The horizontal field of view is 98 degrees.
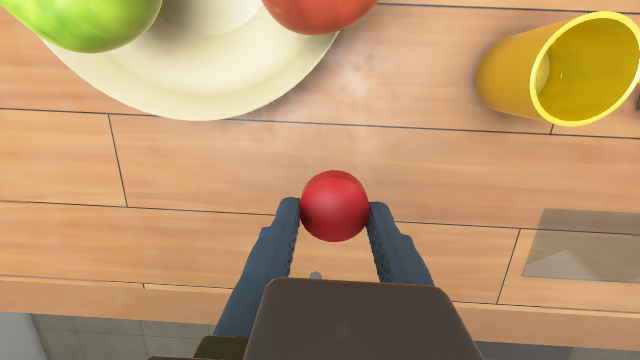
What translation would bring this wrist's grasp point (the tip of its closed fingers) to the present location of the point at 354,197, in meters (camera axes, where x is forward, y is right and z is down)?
(-0.017, 0.010, -0.010)

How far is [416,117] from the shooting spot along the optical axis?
0.315 meters

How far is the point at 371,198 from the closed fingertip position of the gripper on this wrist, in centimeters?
19.1

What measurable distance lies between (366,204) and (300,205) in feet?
0.120

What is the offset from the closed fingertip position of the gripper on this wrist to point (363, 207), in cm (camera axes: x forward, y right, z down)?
(-1.3, 1.6, -0.4)

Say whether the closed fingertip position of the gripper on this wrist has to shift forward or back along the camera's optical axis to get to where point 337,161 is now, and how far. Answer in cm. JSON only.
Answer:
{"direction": "forward", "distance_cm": 16.8}

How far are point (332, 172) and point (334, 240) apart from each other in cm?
3.9

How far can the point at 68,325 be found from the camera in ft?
5.442

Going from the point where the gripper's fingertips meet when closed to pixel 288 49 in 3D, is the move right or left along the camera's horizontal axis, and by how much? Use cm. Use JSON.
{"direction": "left", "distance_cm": 3.9}

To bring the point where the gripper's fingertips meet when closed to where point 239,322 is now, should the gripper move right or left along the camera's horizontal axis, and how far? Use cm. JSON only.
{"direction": "left", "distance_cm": 3.0}

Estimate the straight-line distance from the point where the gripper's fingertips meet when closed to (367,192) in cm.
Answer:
18.7

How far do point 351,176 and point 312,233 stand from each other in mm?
40

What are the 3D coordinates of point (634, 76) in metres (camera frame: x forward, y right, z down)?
(0.210, 0.234, -0.077)

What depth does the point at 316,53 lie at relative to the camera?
0.815ft

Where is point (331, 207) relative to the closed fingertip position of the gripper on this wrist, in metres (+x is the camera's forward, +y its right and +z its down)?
(-0.016, -0.002, -0.004)

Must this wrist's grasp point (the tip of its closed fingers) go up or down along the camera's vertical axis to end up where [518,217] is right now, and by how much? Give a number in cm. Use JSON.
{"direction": "down", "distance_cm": 2.8}

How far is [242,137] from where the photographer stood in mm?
330

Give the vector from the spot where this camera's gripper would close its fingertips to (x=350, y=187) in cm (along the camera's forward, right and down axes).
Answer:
(-1.6, 0.8, -1.5)

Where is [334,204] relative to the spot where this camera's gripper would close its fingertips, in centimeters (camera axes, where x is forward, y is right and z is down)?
(-1.7, 0.0, -0.6)

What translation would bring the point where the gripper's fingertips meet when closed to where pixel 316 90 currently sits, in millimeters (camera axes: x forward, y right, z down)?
(142, -12, -118)
